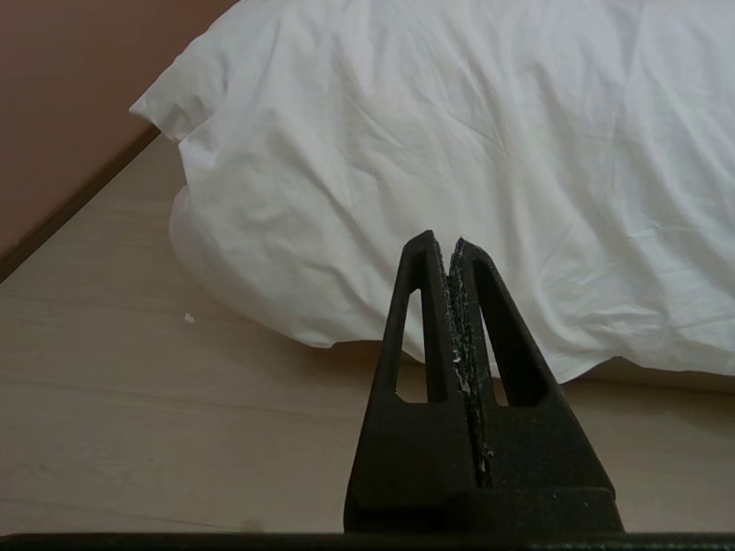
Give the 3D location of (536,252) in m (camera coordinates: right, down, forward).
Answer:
(0.188, -0.026, 0.531)

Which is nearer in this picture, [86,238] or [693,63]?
[693,63]

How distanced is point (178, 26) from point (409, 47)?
4.817ft

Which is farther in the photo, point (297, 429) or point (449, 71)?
point (297, 429)

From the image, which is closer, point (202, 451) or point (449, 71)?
point (449, 71)

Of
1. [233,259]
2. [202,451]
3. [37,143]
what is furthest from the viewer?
[37,143]

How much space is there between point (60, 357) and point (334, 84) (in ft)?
2.560

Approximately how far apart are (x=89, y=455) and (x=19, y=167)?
71.0 centimetres

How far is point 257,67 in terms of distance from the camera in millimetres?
550

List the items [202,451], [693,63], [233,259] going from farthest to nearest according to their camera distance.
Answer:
[202,451]
[233,259]
[693,63]

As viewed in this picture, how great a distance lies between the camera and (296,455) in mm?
793

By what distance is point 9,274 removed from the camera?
3.806 ft

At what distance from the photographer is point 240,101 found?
551 millimetres

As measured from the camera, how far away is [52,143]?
1244 mm

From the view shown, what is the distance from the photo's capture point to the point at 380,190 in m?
0.540

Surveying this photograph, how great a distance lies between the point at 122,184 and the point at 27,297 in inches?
17.68

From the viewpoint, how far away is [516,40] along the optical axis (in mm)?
508

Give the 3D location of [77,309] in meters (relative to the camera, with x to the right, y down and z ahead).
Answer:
(-0.591, 0.070, 1.066)

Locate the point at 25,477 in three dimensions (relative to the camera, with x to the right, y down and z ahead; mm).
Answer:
(-516, 308, 793)

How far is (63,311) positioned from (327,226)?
2.538 feet

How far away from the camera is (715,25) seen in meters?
0.483

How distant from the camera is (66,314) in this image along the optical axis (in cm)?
106.1

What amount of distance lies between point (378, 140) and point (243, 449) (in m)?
0.547
